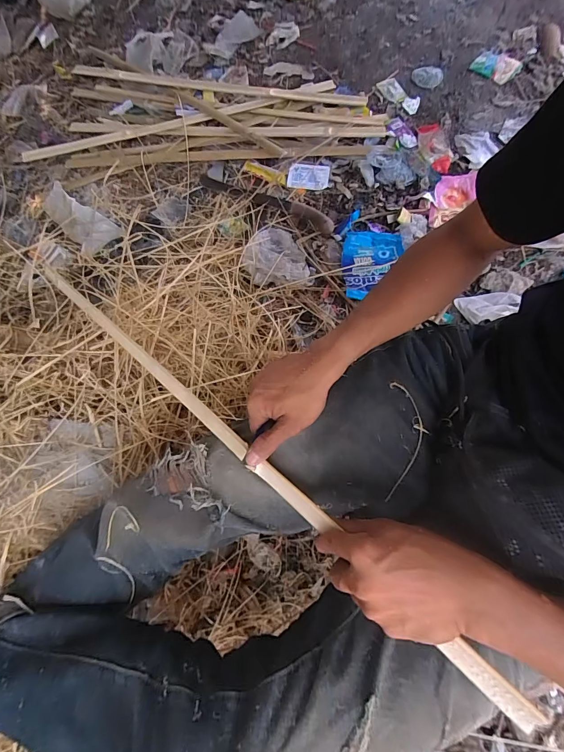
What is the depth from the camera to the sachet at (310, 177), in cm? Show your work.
Edges: (287, 175), (329, 178)
Actual size parallel to the image plane ~ 11.4 cm
Apparent size = sqrt((329 - 287)**2 + (178 - 175)**2) = 42 px
Focal length ~ 350 px
Depth = focal length * actual size / apparent size = 350 * 11.4 / 42 = 95.0 cm
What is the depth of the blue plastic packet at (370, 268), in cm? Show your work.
Edges: (361, 230), (361, 300)
Actual size parallel to the image plane ~ 16.4 cm
Apparent size = 300 - 230 = 70 px
Depth = focal length * actual size / apparent size = 350 * 16.4 / 70 = 82.0 cm
